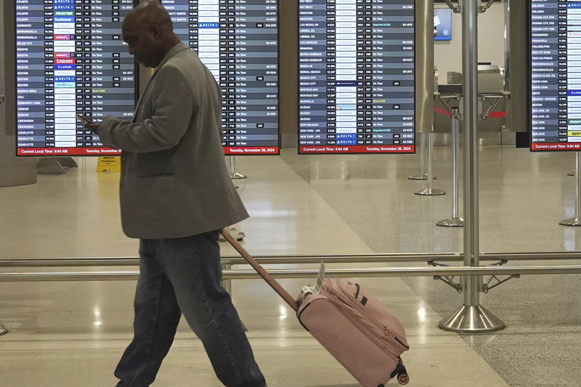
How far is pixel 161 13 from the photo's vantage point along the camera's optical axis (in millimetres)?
3227

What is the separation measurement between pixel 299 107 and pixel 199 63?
1.56m

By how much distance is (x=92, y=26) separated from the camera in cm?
461

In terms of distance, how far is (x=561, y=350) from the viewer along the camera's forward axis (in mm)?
4112

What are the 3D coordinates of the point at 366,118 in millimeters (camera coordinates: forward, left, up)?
(4731, -420, 417)

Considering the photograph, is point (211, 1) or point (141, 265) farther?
point (211, 1)

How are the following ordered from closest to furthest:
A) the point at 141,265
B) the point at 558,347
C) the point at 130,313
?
the point at 141,265
the point at 558,347
the point at 130,313

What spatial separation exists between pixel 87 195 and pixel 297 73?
224 inches

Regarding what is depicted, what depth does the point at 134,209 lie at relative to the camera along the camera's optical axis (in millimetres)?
3170

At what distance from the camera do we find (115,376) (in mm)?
3516

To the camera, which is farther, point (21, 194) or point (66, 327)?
point (21, 194)

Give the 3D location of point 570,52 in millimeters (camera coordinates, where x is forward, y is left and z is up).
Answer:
(4701, -1541, 778)

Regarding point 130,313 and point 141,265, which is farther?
point 130,313

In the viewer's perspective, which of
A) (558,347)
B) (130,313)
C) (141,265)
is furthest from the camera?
(130,313)

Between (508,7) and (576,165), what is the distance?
3.30 m

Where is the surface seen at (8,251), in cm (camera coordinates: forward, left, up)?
(659, 216, -45)

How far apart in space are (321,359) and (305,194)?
5657 mm

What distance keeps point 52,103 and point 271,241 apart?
8.89 ft

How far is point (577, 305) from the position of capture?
4.98 meters

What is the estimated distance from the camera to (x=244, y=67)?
467 centimetres

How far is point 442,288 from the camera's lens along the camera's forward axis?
17.9 feet

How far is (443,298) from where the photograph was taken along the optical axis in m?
5.19

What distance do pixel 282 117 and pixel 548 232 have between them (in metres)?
3.48
